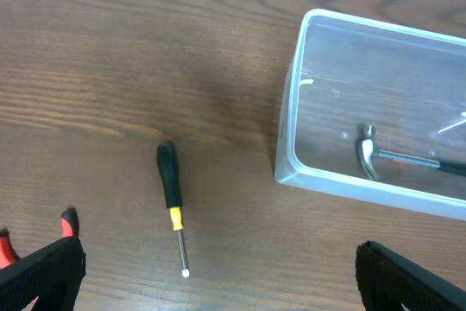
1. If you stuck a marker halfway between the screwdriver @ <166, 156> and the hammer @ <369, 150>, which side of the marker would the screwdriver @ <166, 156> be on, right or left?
left
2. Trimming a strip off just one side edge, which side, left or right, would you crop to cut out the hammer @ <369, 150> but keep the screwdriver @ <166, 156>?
right
